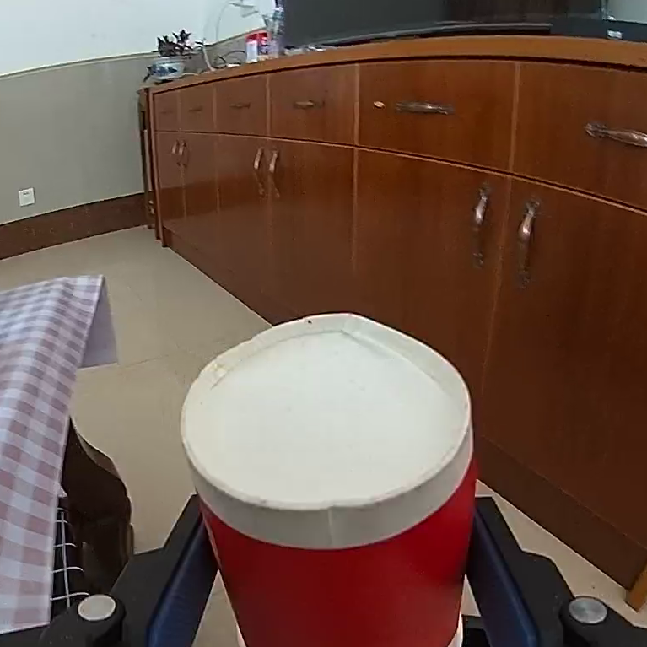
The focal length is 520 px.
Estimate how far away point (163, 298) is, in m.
1.750
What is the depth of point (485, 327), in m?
0.812
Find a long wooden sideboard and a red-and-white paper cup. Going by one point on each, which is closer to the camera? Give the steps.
Long wooden sideboard: at (584, 218), depth ≈ 60.2 cm
Red-and-white paper cup: at (326, 436), depth ≈ 8.5 cm
Compare the depths: 8.5 < 60.2
Answer: red-and-white paper cup
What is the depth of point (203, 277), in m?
1.910
